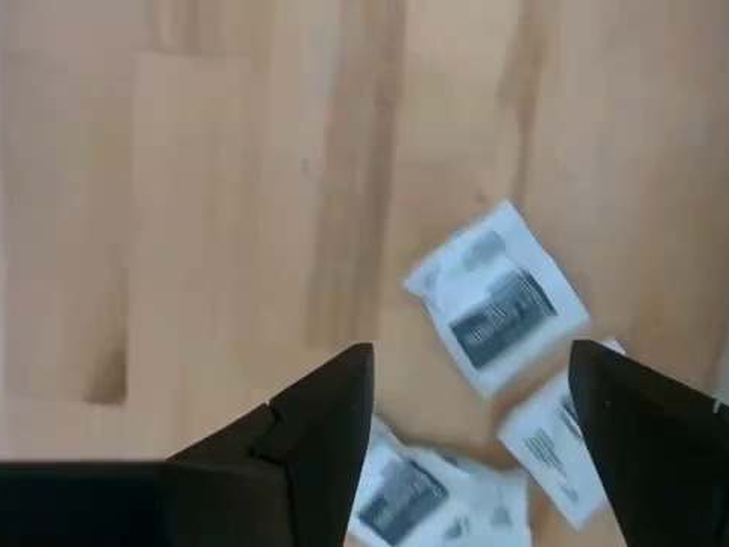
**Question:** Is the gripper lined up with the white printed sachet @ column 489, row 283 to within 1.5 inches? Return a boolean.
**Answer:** true

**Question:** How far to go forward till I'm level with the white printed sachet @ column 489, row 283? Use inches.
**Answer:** 2.6 inches

